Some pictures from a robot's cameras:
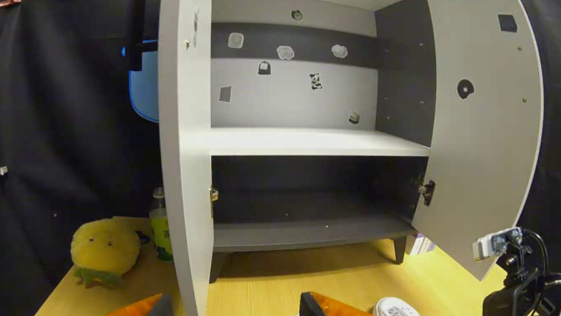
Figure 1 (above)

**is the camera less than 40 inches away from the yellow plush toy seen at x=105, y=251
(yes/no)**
Yes.

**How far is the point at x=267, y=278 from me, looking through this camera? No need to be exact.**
21 inches.

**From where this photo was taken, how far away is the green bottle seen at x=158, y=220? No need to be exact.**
21 inches.

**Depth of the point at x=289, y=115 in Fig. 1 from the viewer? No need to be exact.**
29 inches.

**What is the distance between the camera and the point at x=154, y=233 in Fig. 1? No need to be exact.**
21 inches.

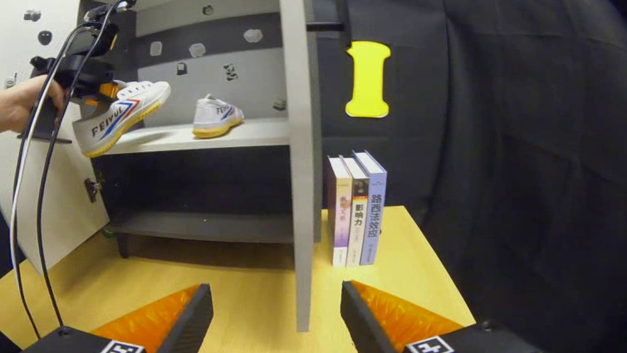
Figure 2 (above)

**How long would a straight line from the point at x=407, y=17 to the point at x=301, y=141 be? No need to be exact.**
36 inches.

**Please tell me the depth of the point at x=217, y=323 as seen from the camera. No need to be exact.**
15 inches.

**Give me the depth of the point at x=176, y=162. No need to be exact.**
29 inches.

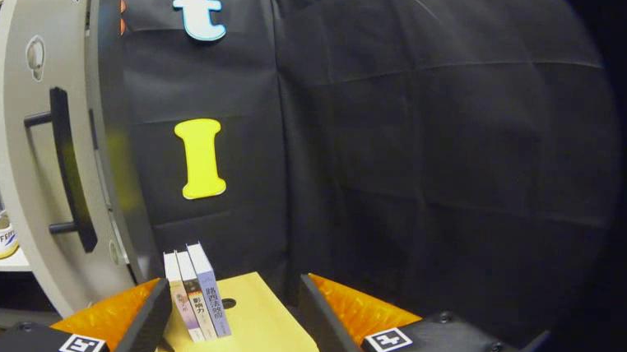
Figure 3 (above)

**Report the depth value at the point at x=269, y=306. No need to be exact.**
25 inches.

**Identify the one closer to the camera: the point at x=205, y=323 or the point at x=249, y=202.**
The point at x=205, y=323.

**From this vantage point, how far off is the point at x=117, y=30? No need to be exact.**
16 inches.

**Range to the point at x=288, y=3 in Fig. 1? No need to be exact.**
25 inches.

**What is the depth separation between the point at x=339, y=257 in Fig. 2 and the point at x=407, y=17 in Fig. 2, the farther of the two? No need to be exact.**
7 inches.

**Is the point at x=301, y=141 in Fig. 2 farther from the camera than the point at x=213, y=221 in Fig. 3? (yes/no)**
No.

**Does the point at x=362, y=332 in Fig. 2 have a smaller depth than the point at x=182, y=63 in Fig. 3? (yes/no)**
Yes.

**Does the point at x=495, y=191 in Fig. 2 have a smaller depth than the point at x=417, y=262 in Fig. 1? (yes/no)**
No.

